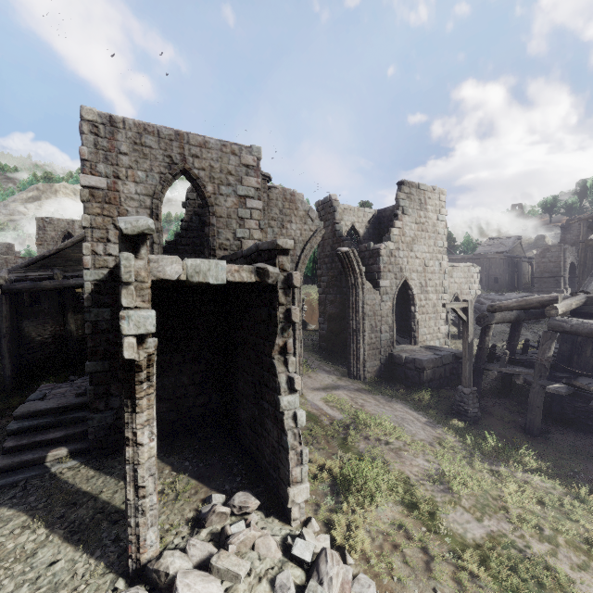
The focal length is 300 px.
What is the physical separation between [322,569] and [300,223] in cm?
1164

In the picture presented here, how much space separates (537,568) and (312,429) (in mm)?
6384

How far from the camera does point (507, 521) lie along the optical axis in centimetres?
704

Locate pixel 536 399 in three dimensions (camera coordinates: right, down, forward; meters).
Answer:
(8.73, 3.77, 10.81)

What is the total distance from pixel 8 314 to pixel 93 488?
12028mm

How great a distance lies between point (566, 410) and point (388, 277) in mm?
9209

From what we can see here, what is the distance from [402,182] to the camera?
16891 millimetres

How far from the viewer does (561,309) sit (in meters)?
10.5

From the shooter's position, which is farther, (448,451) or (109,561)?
(448,451)

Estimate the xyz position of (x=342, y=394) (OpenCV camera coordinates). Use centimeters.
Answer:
(211, 450, 1366)

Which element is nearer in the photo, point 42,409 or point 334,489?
point 334,489

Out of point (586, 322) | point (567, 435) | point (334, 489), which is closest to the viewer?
point (334, 489)

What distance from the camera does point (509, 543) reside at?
21.2 feet

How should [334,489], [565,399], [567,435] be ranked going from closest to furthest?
[334,489]
[567,435]
[565,399]

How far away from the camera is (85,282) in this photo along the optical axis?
923cm

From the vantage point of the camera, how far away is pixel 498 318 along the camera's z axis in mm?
12664

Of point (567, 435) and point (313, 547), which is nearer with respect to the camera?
point (313, 547)

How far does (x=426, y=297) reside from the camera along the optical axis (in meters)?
18.1

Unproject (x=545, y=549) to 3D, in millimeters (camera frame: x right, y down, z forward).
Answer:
(5326, 5425, 6348)

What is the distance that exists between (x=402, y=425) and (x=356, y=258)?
25.9 ft

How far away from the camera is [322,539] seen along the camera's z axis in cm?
624

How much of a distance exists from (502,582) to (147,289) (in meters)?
8.52

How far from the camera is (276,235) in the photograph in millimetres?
12938
